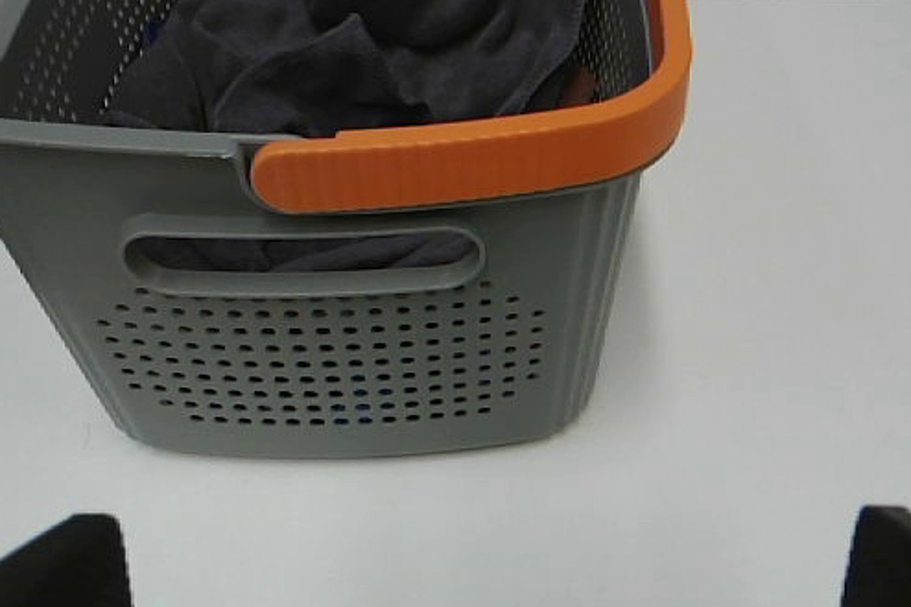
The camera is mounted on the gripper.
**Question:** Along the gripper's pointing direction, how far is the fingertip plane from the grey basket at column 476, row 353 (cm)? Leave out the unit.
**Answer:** 23.2

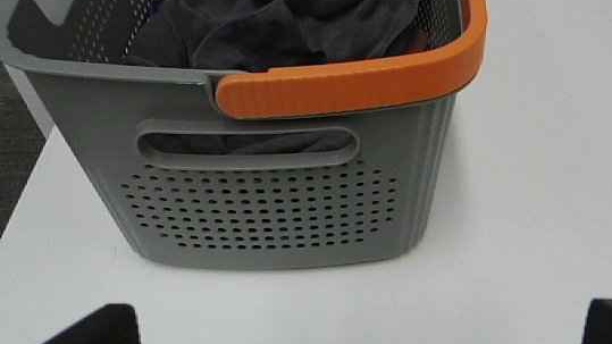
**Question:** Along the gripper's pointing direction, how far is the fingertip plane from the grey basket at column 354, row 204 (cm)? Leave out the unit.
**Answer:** 23.2

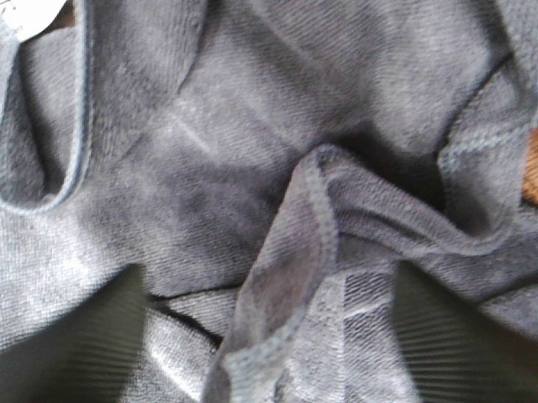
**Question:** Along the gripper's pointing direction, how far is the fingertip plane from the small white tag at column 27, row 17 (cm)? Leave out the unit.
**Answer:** 4.2

